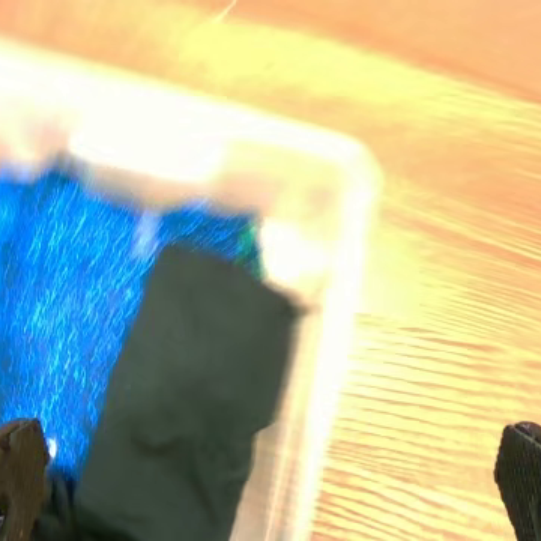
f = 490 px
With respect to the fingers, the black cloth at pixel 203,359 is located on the left.
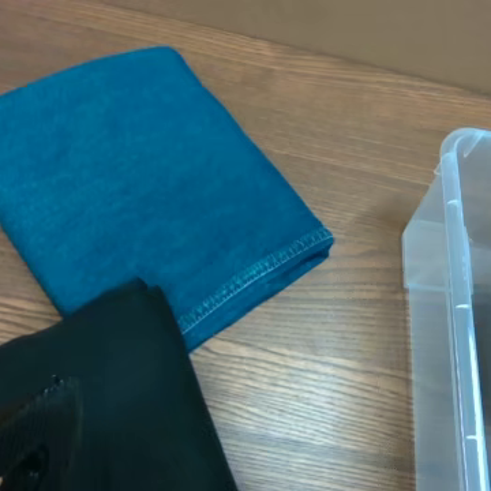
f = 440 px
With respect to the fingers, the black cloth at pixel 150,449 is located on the left.
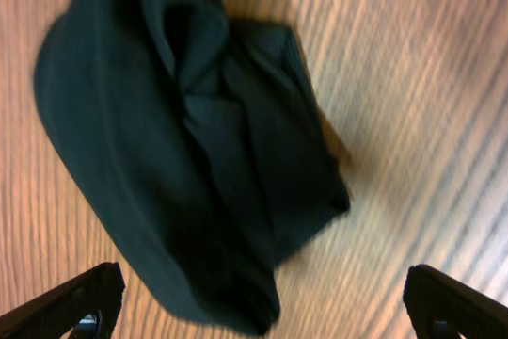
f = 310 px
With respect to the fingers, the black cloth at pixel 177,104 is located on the left.
